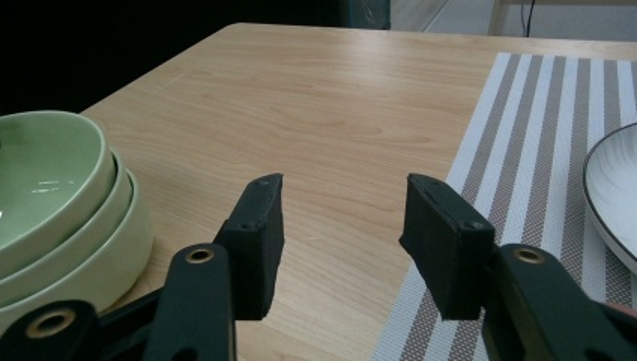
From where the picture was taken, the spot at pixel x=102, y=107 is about 46 centimeters away.
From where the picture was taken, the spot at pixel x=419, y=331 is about 19 centimeters away.
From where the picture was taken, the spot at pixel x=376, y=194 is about 27 centimeters away.
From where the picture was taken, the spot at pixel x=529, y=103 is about 32 centimeters away.
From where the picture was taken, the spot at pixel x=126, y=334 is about 6 centimeters away.
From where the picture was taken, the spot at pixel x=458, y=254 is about 7 centimeters away.
